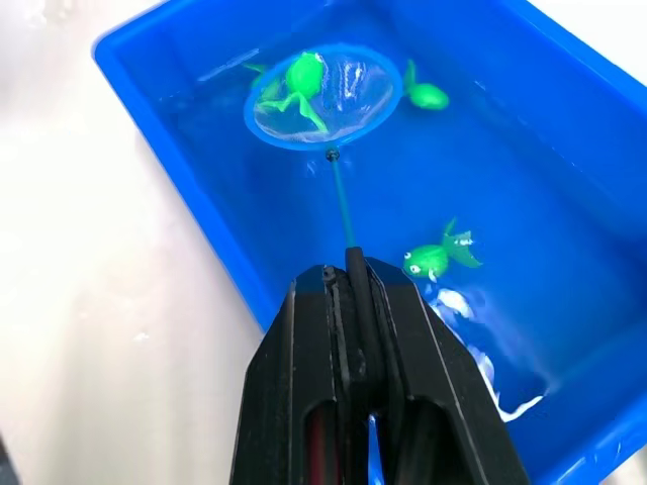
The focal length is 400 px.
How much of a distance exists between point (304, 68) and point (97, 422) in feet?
0.69

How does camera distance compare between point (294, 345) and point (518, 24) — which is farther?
point (518, 24)

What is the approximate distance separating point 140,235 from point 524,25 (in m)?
0.24

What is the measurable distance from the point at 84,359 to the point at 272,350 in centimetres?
20.7

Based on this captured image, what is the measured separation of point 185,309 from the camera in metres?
0.22

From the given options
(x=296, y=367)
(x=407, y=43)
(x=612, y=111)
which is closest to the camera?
(x=296, y=367)

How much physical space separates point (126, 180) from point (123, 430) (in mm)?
151

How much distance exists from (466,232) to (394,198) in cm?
4.1

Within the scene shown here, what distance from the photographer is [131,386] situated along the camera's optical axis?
21.2 centimetres

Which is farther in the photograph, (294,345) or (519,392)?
(519,392)

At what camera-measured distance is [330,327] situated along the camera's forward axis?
0.07 meters

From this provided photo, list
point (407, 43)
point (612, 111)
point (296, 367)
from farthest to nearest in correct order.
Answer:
point (407, 43) > point (612, 111) > point (296, 367)

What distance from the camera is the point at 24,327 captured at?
0.23 metres

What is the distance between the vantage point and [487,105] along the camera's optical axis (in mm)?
226

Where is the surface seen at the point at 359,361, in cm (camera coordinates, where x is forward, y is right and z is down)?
(6.3, 0.6, 2.0)

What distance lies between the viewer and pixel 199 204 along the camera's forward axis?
0.17 m

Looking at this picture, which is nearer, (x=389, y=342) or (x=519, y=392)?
(x=389, y=342)

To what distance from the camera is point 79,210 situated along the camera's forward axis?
257 millimetres

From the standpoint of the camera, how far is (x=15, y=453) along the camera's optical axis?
0.20 m

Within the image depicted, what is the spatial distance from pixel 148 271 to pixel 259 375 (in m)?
0.20

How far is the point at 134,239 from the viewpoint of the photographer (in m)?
0.24

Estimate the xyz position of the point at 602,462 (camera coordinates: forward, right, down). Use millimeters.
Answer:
(119, 85, 68)

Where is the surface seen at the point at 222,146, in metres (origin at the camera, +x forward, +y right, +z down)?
(0.249, -0.063, -0.059)
